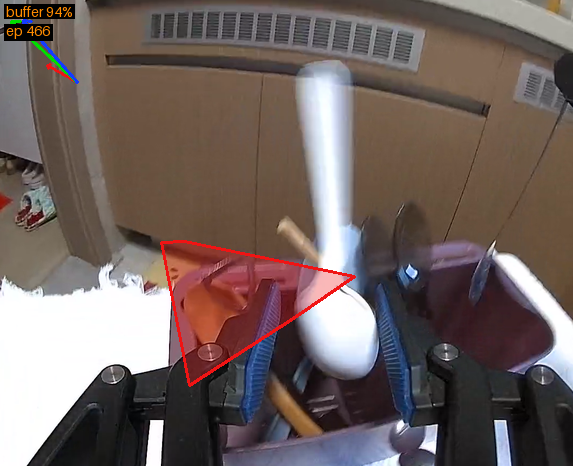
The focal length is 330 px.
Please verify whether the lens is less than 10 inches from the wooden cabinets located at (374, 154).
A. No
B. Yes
A.

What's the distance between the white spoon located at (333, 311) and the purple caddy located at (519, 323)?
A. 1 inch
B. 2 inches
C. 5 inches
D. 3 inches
C.

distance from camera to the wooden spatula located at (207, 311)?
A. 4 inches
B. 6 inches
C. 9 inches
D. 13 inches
B.

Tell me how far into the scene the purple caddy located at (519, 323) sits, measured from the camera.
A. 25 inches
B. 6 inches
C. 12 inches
B.

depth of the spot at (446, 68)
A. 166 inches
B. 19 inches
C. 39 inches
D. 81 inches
B.

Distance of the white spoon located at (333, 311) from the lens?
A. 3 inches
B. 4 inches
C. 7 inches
B.

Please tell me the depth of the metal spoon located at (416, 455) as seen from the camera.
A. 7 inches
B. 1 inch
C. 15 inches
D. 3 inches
A.

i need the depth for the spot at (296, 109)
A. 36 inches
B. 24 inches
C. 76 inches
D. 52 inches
B.

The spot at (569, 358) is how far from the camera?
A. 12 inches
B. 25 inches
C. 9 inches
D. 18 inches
C.

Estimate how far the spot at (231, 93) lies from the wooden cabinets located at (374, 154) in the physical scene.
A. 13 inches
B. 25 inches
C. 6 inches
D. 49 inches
A.

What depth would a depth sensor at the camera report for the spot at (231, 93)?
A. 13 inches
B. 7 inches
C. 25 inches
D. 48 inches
C.

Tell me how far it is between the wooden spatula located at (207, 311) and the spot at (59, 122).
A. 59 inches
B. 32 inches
B.

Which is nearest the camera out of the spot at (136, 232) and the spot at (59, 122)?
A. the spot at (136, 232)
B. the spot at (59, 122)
B.

